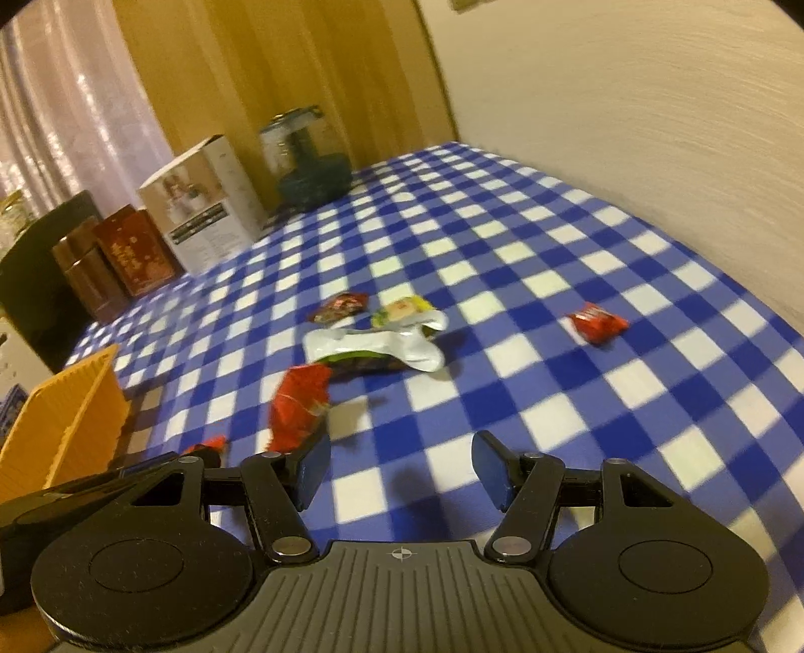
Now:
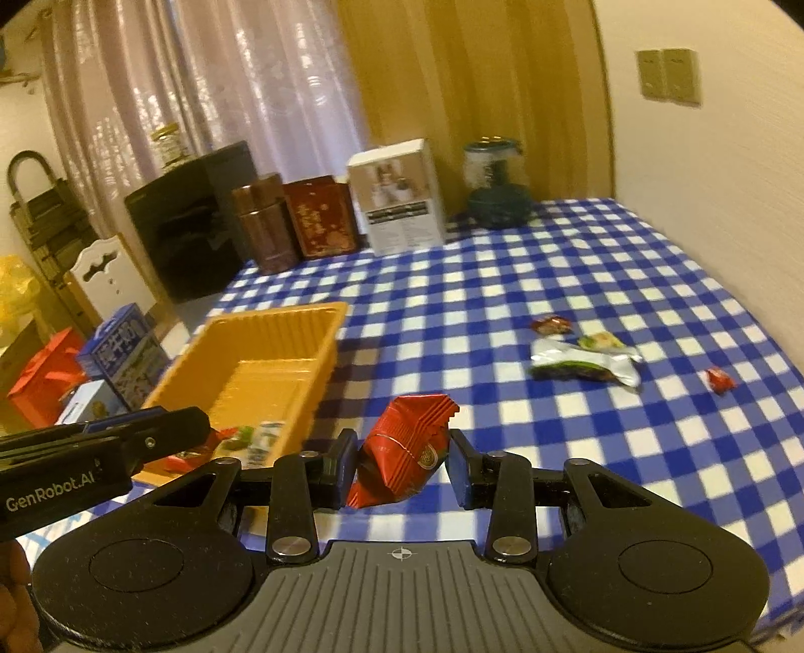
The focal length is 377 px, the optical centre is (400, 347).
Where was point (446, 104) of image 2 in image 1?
[240, 91]
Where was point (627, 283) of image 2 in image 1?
[456, 225]
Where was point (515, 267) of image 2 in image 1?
[320, 247]
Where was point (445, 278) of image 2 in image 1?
[244, 282]
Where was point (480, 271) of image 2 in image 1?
[281, 263]
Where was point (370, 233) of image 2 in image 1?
[179, 254]
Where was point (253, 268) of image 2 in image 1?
[95, 322]
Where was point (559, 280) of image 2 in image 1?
[367, 246]
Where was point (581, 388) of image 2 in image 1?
[366, 388]
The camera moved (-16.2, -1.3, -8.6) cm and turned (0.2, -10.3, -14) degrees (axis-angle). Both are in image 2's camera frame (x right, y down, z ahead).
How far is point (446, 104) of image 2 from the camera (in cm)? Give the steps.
Match in image 1: (240, 91)
Lens distortion: too large to triangulate
Estimated depth ≈ 62.1 cm
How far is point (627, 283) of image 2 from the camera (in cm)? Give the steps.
Match in image 1: (456, 225)
Lens distortion: too large to triangulate
Estimated depth ≈ 45.1 cm
